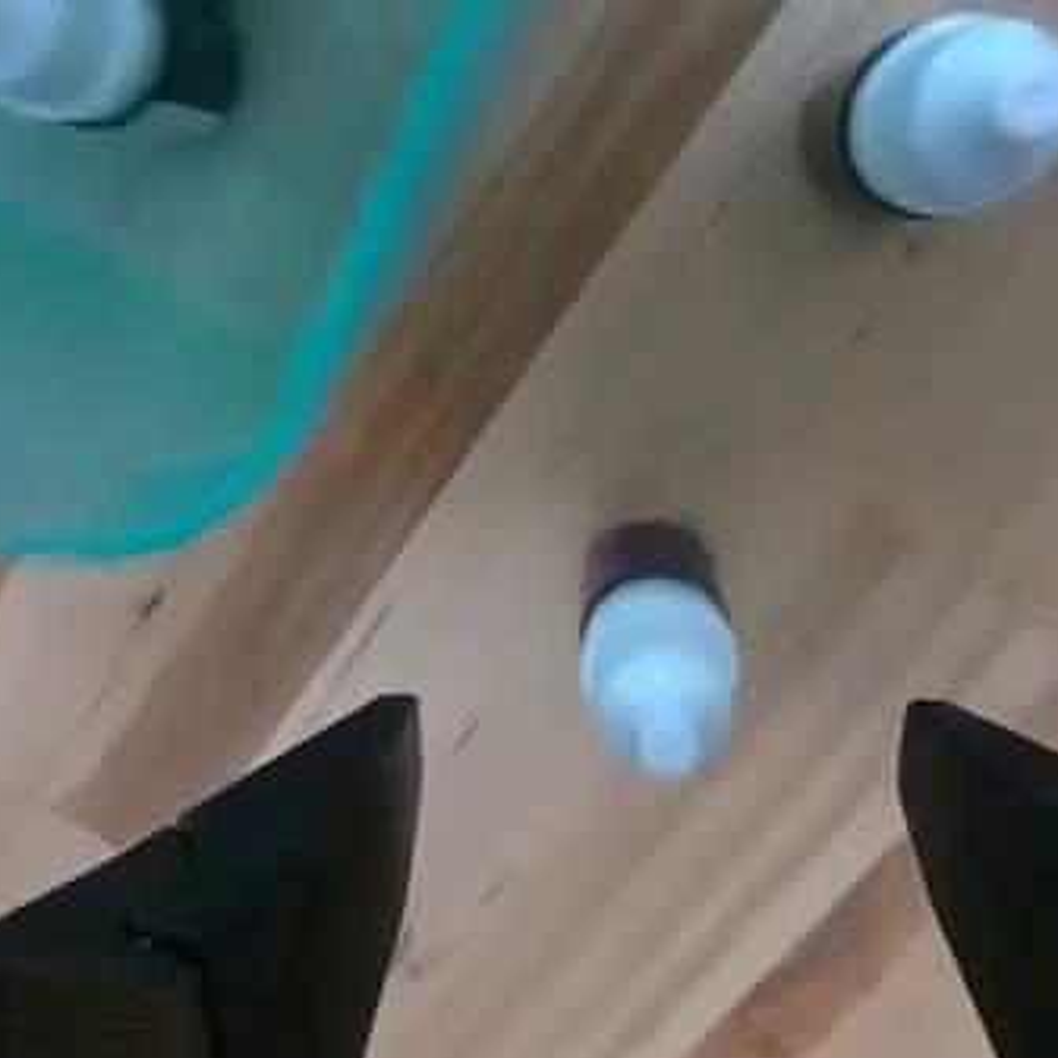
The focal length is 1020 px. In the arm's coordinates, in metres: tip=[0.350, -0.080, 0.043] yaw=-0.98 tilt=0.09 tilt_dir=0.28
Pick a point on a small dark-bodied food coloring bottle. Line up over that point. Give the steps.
Small dark-bodied food coloring bottle: pixel (656, 640)
Going straight down, the gripper lands at: (682, 753)
Error right in the image ≈ -0.003 m
Error up in the image ≈ 0.014 m
Image right, in the arm's axes = (cos(yaw), sin(yaw)) = (cos(-0.98), sin(-0.98)) = (0.557, -0.830)
Image up, in the arm's axes = (-sin(yaw), cos(yaw)) = (0.830, 0.557)
Move = error right × image right + error up × image up = -0.003 × (0.557, -0.830) + 0.014 × (0.830, 0.557) = (0.010, 0.010) m
Target = tip + move = (0.350, -0.080) + (0.010, 0.010) = (0.360, -0.070) m
Distance to move = √(0.010² + 0.010²) = 0.014 m
Lined up before the move (within 0.02 m)? 0.014 < 0.02, so yes
